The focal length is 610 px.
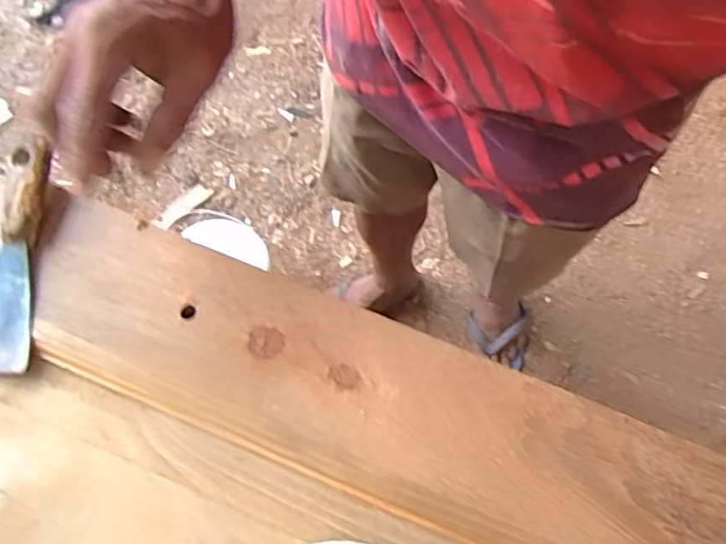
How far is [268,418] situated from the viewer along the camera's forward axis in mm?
404

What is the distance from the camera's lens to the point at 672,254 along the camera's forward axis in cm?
127.4

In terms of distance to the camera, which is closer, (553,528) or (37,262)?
(553,528)

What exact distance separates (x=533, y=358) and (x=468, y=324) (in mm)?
144

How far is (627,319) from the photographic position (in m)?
1.234

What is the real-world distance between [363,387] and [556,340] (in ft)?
2.955

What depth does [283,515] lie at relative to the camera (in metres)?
0.393

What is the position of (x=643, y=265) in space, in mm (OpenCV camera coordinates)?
(596, -14, 1273)

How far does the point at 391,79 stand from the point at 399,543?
1.230 ft

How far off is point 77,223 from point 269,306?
15.5 centimetres

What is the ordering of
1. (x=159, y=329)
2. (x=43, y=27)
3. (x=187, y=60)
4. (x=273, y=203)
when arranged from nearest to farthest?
(x=187, y=60) → (x=159, y=329) → (x=273, y=203) → (x=43, y=27)

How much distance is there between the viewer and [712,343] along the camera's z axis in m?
1.205

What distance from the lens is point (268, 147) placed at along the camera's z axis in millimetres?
1357

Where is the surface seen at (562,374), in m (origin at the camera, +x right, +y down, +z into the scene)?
(0.394, 0.201, 1.190)

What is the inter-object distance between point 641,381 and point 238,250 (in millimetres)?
817

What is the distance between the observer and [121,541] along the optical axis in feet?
1.276

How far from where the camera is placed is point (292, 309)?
420 mm

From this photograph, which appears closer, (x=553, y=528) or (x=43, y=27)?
(x=553, y=528)

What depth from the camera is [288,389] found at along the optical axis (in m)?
0.407

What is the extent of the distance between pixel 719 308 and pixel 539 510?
1053 mm

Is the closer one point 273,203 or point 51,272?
point 51,272

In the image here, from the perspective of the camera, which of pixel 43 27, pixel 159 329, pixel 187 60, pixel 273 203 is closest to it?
pixel 187 60

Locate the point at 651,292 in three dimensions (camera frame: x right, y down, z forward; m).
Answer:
(0.601, 0.042, 1.252)
